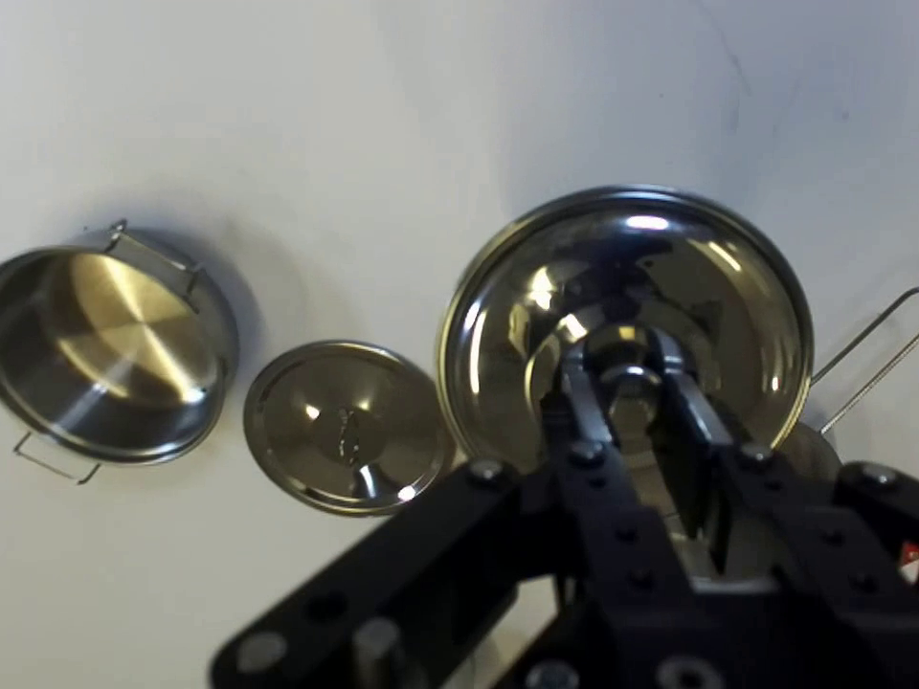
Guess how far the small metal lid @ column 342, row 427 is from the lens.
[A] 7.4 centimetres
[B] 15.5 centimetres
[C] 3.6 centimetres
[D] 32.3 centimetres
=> D
